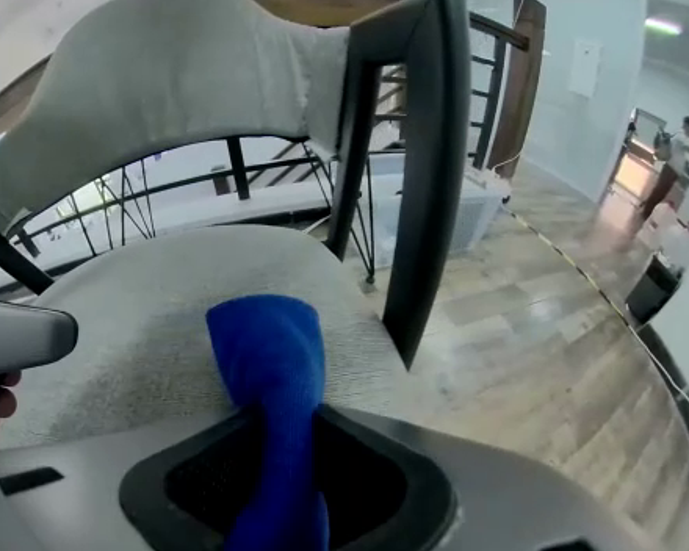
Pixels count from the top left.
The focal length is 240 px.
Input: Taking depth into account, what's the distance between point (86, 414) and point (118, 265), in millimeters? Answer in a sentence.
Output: The direct distance between point (86, 414) and point (118, 265) works out to 191mm.
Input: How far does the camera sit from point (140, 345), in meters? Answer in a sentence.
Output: The distance from the camera to point (140, 345) is 0.124m.
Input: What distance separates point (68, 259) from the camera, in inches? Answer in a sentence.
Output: Seen from the camera, point (68, 259) lies at a depth of 28.3in.
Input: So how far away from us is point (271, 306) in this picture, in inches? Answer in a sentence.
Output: Point (271, 306) is at a depth of 4.8in.
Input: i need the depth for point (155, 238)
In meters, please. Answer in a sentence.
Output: From the viewpoint of this photo, point (155, 238) is 0.248m away.
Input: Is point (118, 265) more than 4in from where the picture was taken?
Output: yes
